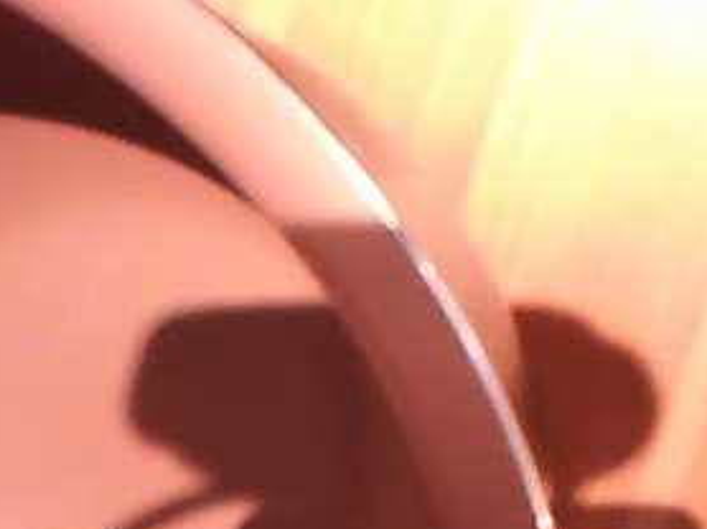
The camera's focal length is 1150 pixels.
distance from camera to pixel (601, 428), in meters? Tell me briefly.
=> In camera coordinates, pixel (601, 428) has a depth of 0.207 meters.
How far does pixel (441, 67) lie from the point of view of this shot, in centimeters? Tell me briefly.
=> From the lens, pixel (441, 67) is about 20.6 centimeters away.
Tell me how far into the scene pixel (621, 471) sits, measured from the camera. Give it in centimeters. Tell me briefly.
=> From the lens, pixel (621, 471) is about 20.7 centimeters away.
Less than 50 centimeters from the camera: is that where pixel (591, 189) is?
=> Yes.
